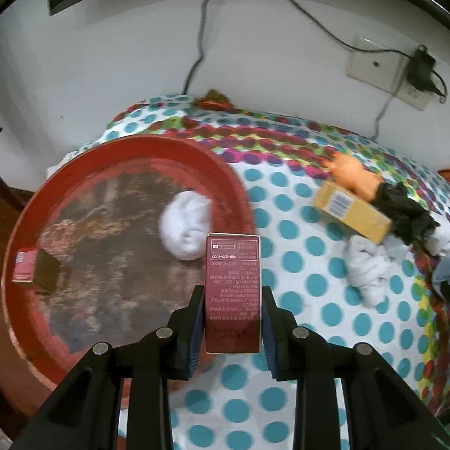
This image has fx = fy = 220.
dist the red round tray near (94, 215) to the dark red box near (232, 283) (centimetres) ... 22.9
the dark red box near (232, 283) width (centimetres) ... 2.8
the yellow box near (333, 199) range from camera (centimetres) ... 19.9
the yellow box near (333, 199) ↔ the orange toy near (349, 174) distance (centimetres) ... 6.8
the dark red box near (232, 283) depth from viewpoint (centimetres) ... 10.6
